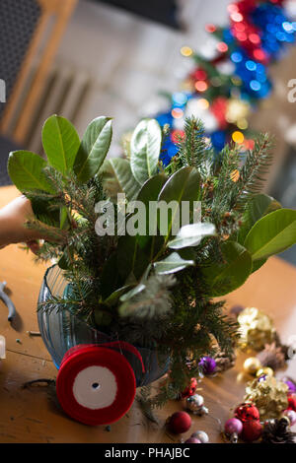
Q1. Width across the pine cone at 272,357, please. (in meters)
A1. Approx. 0.038 meters

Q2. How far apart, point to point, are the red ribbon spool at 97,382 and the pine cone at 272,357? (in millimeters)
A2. Approx. 423 millimeters

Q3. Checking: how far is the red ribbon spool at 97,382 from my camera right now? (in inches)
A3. Approx. 33.2 inches

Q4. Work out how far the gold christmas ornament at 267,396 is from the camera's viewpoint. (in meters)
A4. Approx. 1.028 meters

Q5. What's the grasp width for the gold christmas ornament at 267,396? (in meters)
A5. Approx. 0.059 meters

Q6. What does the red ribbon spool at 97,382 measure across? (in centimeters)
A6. Approx. 10.1 centimeters

